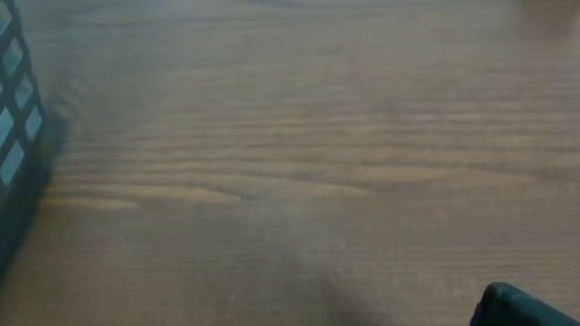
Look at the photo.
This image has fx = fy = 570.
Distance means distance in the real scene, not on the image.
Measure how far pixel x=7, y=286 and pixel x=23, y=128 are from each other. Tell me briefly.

About 8.6 centimeters, straight-line.

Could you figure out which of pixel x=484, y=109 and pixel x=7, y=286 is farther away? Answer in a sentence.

Pixel x=484, y=109 is deeper.

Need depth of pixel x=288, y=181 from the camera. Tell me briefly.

Maybe 34.0 centimeters.

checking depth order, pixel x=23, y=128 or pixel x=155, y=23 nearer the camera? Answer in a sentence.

Pretty sure it's pixel x=23, y=128.

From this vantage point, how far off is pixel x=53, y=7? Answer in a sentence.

It's about 53.7 centimeters away.

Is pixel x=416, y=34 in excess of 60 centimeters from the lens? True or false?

False.

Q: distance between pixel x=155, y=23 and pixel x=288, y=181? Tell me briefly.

23.6 centimeters or so.

